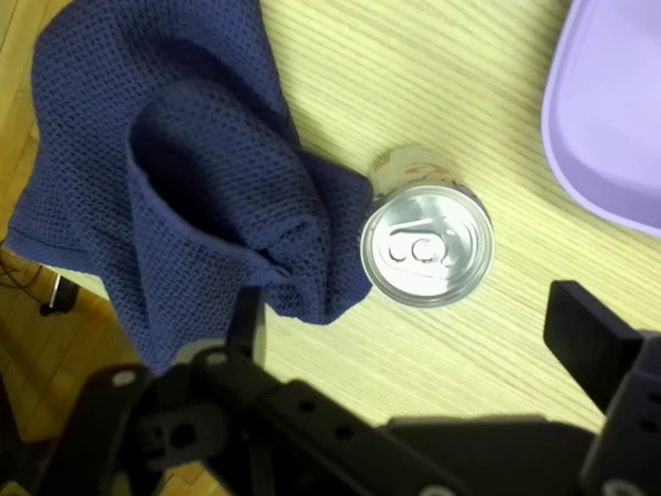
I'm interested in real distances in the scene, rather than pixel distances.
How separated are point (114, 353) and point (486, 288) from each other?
1119 mm

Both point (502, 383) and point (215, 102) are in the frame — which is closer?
point (215, 102)

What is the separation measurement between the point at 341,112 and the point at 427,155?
0.056 metres

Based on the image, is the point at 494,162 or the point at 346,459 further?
the point at 494,162

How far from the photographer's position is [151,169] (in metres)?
0.271

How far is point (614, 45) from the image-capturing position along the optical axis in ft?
0.891

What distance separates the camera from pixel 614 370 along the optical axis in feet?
0.430

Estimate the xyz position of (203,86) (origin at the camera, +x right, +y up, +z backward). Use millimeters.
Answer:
(-65, 83, -266)

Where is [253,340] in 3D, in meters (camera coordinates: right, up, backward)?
(-0.019, -0.023, -0.128)

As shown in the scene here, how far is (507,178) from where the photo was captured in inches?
11.90

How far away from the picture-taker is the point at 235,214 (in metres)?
0.278

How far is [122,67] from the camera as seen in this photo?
26.0 cm

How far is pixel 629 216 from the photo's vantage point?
11.08 inches

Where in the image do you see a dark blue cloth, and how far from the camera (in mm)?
(203,173), 283 mm

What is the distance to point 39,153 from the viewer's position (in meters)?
0.328

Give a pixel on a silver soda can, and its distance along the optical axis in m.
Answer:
(427, 246), 0.213 m

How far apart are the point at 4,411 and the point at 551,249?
1337 millimetres

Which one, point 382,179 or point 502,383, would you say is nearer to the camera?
point 382,179

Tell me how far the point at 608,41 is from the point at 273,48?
0.566 ft
